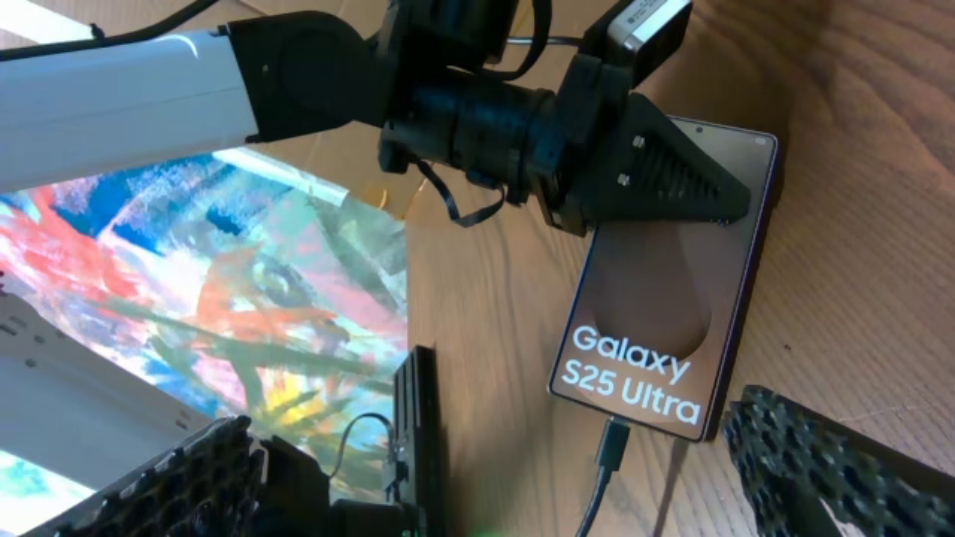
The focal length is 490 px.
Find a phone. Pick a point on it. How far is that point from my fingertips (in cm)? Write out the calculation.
Where the fingertips would meet: at (472, 444), depth ≈ 9.5 cm
Phone: at (658, 311), depth ≈ 24.2 cm
Forward = object depth − fingertip depth = 24.2 − 9.5 = 14.7 cm
Right of the fingertips ≈ 9.3 cm
Down from the fingertips ≈ -1.2 cm
Distance = √(forward² + right² + down²) = √(14.7² + 9.3² + (-1.2)²) = 17.4 cm
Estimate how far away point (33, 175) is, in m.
0.211
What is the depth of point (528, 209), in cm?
46.3
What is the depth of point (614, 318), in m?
0.248
